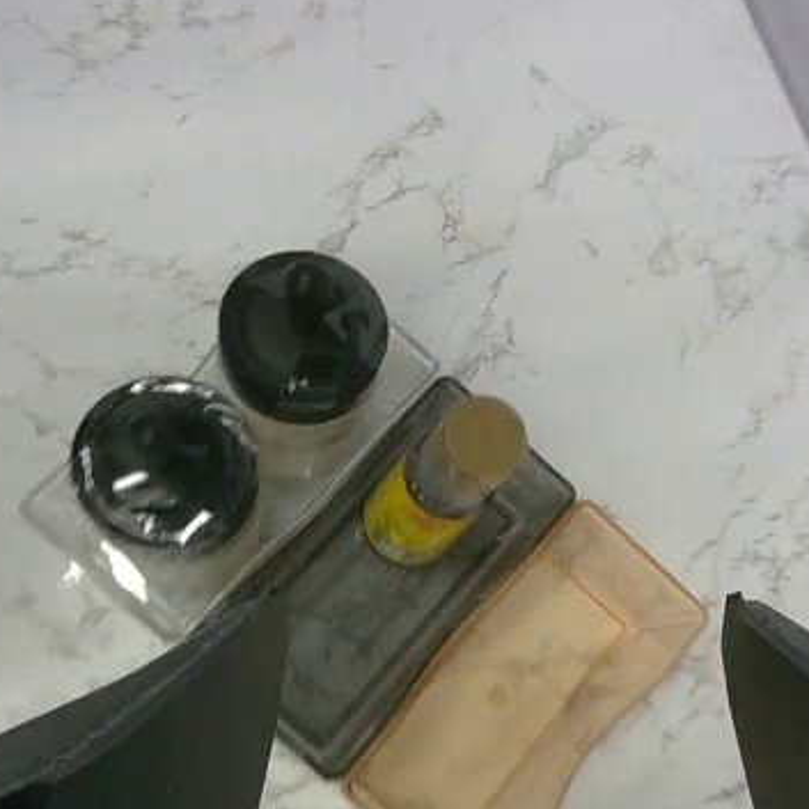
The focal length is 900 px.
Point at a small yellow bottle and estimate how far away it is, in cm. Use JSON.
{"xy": [432, 493], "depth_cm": 32.1}
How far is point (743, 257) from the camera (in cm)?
52.7
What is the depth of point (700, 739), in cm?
45.7
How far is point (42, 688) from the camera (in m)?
0.382
